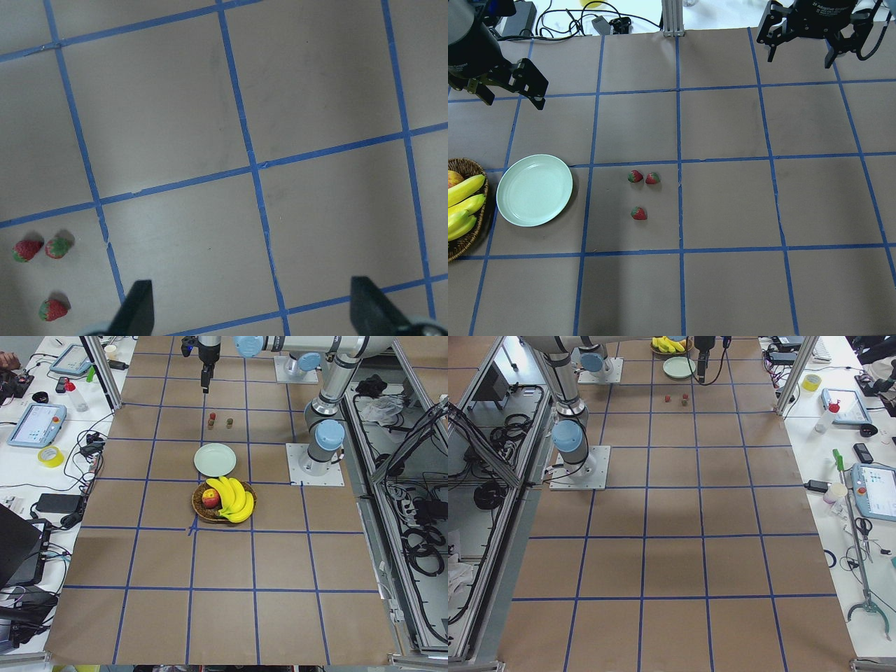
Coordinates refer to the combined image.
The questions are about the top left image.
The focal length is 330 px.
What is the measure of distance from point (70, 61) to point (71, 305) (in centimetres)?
37.5

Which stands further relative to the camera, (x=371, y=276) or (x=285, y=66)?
(x=371, y=276)

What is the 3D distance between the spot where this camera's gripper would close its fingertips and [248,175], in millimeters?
339

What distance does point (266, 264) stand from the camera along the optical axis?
511mm

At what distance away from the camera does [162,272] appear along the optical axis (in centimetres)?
50.9

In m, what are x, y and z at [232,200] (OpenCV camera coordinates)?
(0.012, 0.047, 0.499)

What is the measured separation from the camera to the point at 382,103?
486 millimetres

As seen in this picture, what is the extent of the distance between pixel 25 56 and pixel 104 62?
115 millimetres

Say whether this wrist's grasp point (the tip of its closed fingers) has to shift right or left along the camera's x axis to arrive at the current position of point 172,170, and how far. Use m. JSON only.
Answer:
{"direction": "left", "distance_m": 0.092}

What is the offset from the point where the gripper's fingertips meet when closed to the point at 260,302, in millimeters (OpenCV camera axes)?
(45, 155, 357)

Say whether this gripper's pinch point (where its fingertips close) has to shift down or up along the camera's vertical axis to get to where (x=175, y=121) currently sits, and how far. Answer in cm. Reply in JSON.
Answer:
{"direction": "up", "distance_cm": 12.9}

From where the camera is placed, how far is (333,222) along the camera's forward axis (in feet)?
1.657

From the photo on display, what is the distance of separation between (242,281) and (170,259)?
0.389ft

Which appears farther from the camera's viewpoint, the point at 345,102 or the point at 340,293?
the point at 340,293

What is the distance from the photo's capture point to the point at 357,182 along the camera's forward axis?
499 mm

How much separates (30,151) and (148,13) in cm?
26.8

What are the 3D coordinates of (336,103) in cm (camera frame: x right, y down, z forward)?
(16.6, -9.7, 48.5)

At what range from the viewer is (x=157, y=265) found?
1.666 ft

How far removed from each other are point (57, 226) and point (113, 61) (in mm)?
264

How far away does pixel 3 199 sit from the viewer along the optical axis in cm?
49.3

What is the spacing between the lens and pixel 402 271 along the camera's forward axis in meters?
0.516

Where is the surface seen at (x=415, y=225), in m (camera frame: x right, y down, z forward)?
(0.299, 0.089, 0.508)

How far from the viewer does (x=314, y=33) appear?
1.554 ft

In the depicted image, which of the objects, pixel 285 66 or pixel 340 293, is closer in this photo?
pixel 285 66

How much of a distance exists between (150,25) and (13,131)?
25.7 cm
